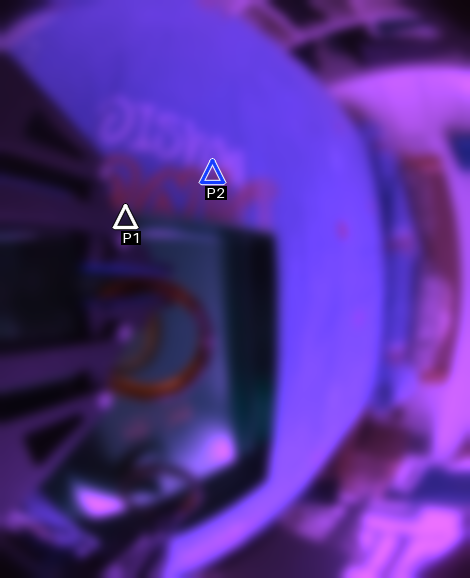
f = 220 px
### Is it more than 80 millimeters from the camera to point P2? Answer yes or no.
yes

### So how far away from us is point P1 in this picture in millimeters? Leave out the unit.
103

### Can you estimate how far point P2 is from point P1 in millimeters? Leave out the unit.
108

